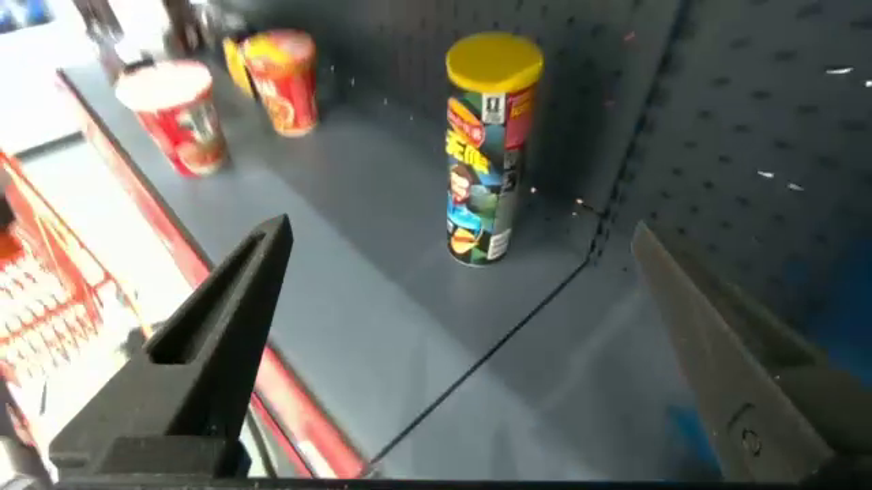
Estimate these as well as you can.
The standing can at [483, 150] is approximately 0.067 m in width.
In this image, the depth of the standing can at [483, 150] is roughly 0.363 m.
At its longest, the standing can at [483, 150] measures roughly 0.215 m.
